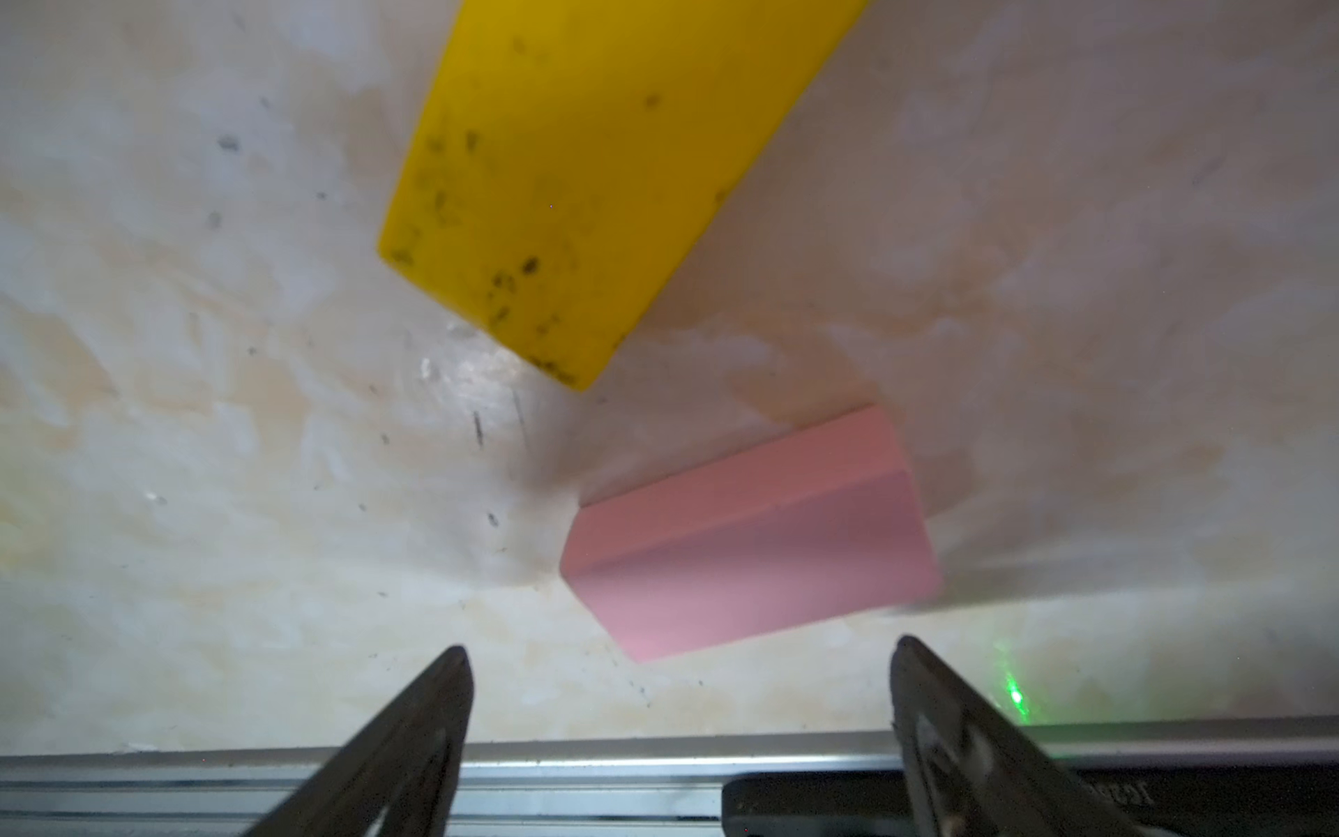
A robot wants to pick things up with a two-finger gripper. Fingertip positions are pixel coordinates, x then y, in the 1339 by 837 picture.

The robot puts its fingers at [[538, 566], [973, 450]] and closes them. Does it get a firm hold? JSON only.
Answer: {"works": true}

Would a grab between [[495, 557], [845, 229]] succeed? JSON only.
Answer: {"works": false, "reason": "slips"}

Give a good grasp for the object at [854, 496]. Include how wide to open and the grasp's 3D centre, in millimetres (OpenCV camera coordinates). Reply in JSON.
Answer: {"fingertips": [[550, 571], [967, 475]], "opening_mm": 82, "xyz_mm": [12, 21, 90]}

